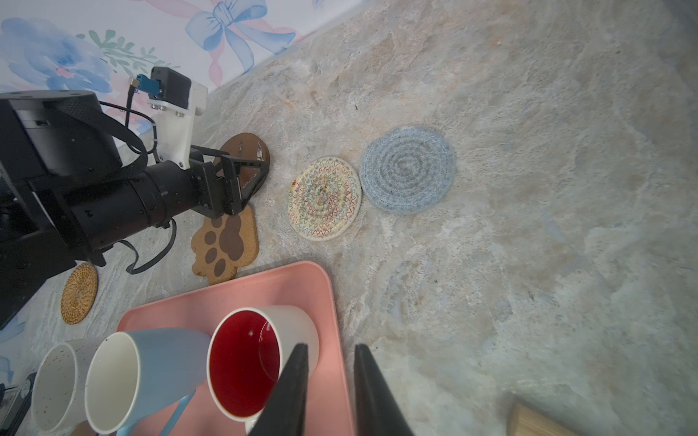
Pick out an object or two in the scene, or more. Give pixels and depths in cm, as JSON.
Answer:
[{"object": "red-lined mug", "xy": [245, 363], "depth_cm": 26.8}]

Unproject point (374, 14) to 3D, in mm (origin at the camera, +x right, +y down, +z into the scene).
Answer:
(65, -294, 378)

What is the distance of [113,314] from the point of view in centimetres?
43.0

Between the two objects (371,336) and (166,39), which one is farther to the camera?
(166,39)

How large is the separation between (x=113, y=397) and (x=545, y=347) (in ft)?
1.408

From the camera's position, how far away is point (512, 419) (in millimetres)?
200

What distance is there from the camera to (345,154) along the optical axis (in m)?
0.336

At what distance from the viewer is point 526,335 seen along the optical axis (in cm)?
21.8

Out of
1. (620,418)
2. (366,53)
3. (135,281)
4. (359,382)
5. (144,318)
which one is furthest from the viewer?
(135,281)

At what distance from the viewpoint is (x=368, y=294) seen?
10.86 inches

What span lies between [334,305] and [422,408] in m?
0.123

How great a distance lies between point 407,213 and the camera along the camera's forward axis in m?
0.279

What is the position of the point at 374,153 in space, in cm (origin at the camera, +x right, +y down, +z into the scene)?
(5.2, -7.7, 31.3)

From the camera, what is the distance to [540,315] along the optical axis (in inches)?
8.57

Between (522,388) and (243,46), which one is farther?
(243,46)

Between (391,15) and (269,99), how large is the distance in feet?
0.734

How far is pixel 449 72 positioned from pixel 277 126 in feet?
0.843

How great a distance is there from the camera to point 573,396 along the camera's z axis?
198 mm
